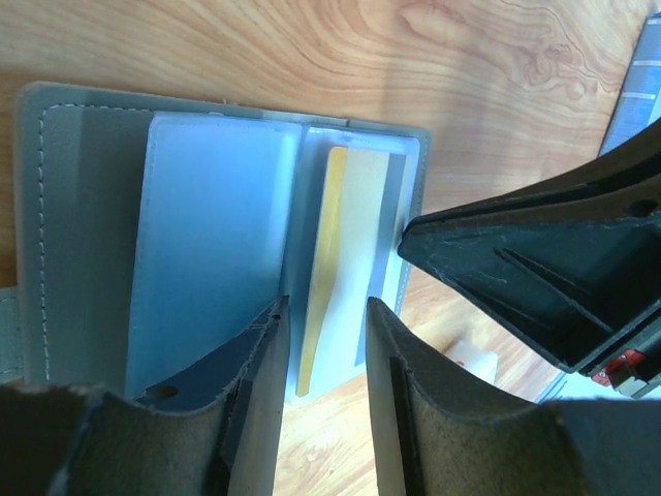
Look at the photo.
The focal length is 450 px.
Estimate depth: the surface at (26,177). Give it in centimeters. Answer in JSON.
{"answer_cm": 8.9}
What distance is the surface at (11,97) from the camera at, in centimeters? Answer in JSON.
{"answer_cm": 8.6}
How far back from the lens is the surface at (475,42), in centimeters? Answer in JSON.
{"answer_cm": 20.6}
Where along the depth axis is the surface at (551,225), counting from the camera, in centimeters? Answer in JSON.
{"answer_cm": 15.1}
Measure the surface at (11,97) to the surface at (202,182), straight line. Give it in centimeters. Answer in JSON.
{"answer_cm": 4.2}
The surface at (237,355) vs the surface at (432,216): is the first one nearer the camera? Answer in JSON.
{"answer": true}
